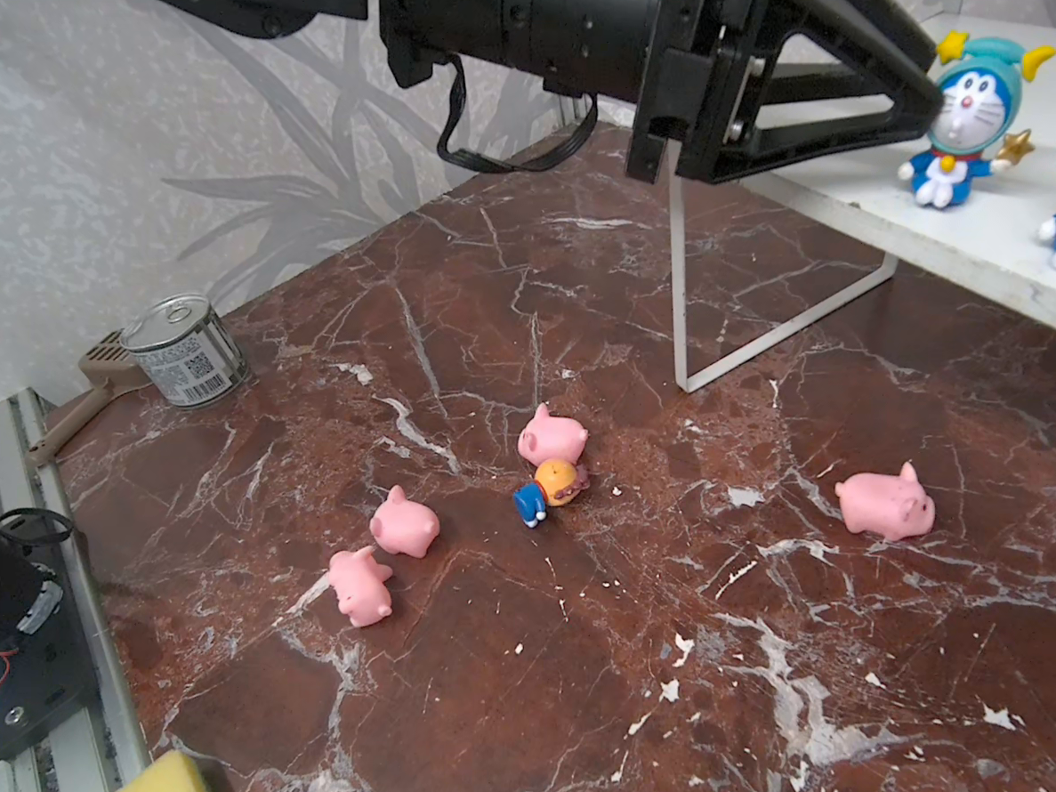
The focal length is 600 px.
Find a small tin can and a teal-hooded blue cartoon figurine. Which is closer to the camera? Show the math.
Small tin can: at (180, 342), depth ~ 49.5 cm
Teal-hooded blue cartoon figurine: at (987, 68), depth ~ 20.0 cm
Comparison: 20.0 < 49.5
Closer to the camera: teal-hooded blue cartoon figurine
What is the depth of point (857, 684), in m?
0.28
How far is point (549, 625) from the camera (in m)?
0.33
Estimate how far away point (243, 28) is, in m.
0.20
